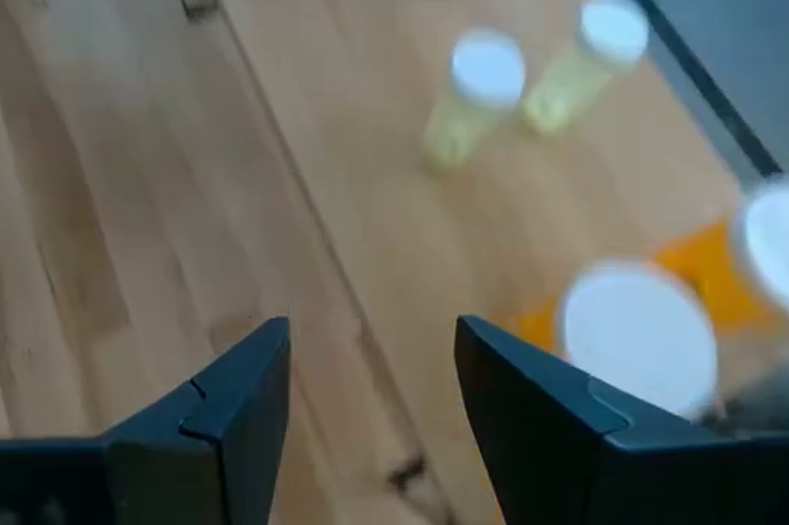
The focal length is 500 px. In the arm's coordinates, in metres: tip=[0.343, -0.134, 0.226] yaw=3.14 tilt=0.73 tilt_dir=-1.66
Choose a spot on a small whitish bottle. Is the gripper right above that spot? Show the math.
Small whitish bottle: at (482, 98)
Going straight down, the gripper lands at: (325, 405)
Error right in the image ≈ 0.041 m
Error up in the image ≈ 0.086 m
Image right, in the arm's axes = (cos(yaw), sin(yaw)) = (cos(3.14), sin(3.14)) = (-1.000, 0.002)
Image up, in the arm's axes = (-sin(yaw), cos(yaw)) = (-0.002, -1.000)
Move = error right × image right + error up × image up = 0.041 × (-1.000, 0.002) + 0.086 × (-0.002, -1.000) = (-0.041, -0.086) m
Target = tip + move = (0.343, -0.134) + (-0.041, -0.086) = (0.302, -0.220) m
Distance to move = √((-0.041)² + (-0.086)²) = 0.095 m
Lined up (within 0.02 m)? 0.095 ≥ 0.02, so no
